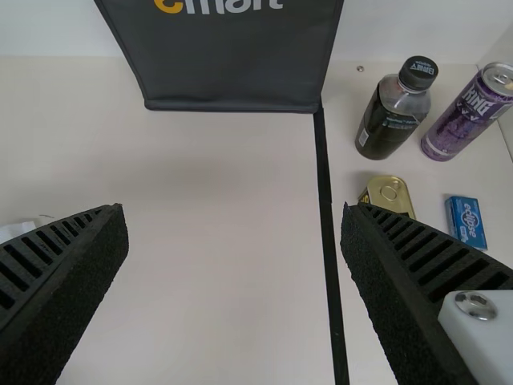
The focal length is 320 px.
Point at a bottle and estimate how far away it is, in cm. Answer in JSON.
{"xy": [399, 104], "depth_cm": 39.5}
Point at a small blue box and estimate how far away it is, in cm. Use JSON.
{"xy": [463, 214], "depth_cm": 44.8}
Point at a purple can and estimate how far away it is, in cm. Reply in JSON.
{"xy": [485, 99], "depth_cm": 38.0}
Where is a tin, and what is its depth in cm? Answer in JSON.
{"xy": [385, 192], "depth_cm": 43.1}
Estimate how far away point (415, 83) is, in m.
0.37
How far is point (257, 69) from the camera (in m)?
0.46
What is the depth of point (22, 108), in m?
0.54
